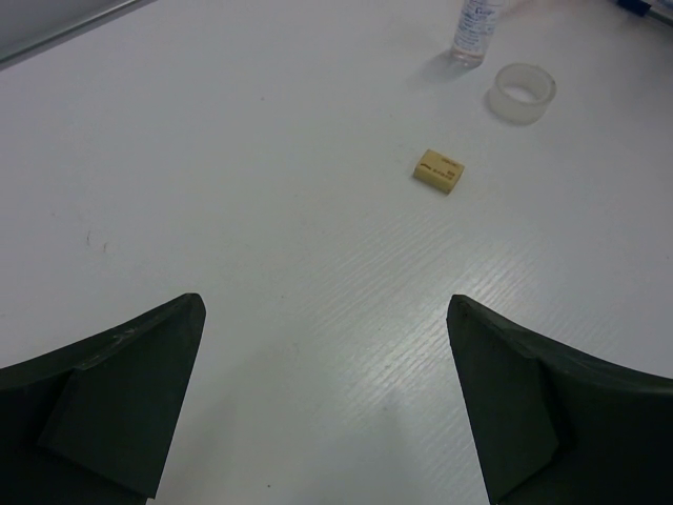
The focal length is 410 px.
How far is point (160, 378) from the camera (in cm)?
11.5
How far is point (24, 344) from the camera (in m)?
0.263
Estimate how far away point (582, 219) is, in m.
0.302
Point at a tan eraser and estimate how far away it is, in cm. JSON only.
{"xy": [437, 170], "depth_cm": 30.7}
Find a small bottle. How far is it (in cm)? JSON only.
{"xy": [480, 15], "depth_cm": 32.8}
